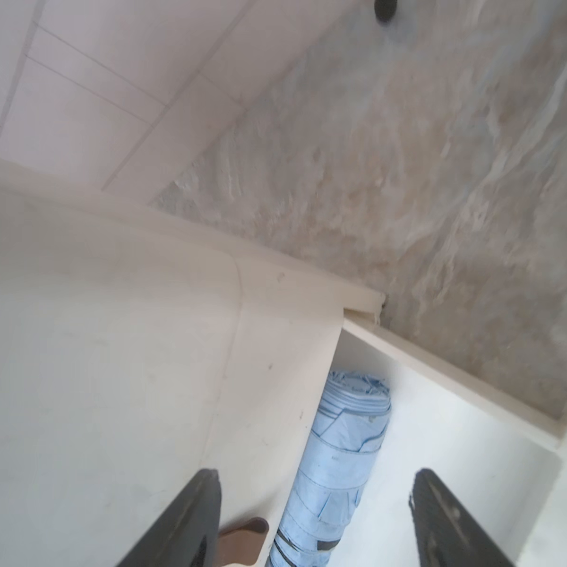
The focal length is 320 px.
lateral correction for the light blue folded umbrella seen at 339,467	Right
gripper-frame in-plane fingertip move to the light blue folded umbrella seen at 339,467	0.6 in right, 3.7 in down
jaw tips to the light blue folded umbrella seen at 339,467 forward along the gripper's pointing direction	3.0 in
